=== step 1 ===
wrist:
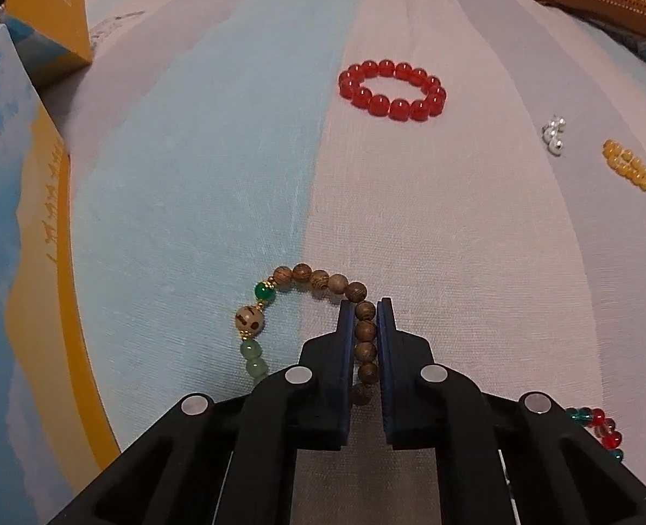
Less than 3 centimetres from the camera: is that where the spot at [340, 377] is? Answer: no
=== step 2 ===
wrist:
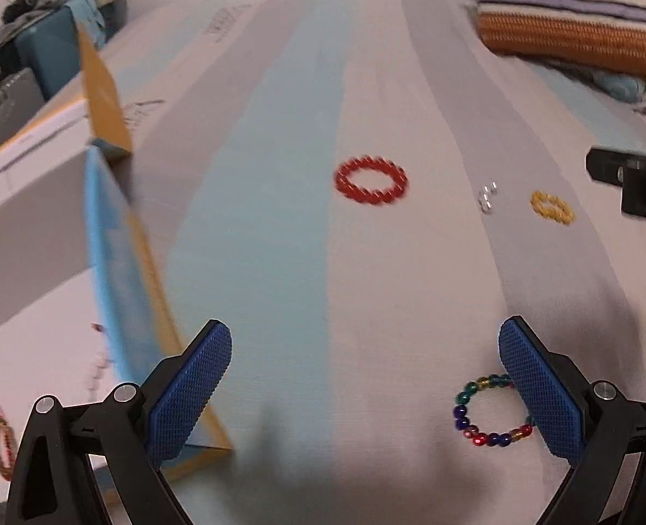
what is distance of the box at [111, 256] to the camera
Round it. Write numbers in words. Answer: eighteen centimetres
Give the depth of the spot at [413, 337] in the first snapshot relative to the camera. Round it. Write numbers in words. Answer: ten centimetres
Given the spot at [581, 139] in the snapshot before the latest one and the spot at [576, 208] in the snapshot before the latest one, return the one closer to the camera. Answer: the spot at [576, 208] in the snapshot before the latest one
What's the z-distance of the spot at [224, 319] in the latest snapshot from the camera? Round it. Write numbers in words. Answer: twenty-six centimetres
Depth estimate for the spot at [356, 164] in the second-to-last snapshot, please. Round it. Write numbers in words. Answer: eighteen centimetres
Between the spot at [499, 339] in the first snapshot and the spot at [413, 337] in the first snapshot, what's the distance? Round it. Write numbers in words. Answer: six centimetres
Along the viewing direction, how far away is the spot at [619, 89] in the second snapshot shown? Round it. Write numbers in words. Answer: forty-nine centimetres
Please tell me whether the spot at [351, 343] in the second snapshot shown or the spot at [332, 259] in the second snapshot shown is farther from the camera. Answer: the spot at [332, 259] in the second snapshot shown
